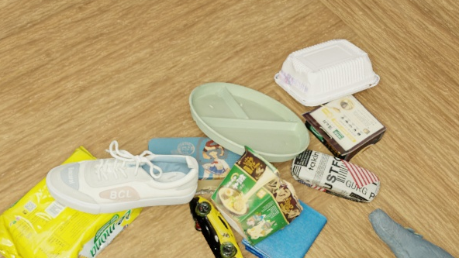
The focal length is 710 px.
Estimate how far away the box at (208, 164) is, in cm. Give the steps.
Edges: (152, 138), (218, 186)
Actual size ≈ 14.3 cm
Size in the image = sqrt((218 - 152)^2 + (186 - 138)^2) = 82 px
Distance = focal length * actual size / size in the image = 710 * 14.3 / 82 = 123.8 cm
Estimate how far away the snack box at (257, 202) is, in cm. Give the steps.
Edges: (231, 167), (286, 226)
Actual size ≈ 13.1 cm
Size in the image = sqrt((286 - 231)^2 + (226 - 167)^2) = 81 px
Distance = focal length * actual size / size in the image = 710 * 13.1 / 81 = 114.8 cm
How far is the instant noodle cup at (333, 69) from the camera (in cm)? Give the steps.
Edges: (278, 85), (368, 55)
Actual size ≈ 18.2 cm
Size in the image = sqrt((368 - 278)^2 + (85 - 55)^2) = 95 px
Distance = focal length * actual size / size in the image = 710 * 18.2 / 95 = 136.0 cm
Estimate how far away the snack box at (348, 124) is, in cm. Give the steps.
Edges: (302, 115), (385, 131)
Actual size ≈ 15.8 cm
Size in the image = sqrt((385 - 302)^2 + (131 - 115)^2) = 85 px
Distance = focal length * actual size / size in the image = 710 * 15.8 / 85 = 132.0 cm
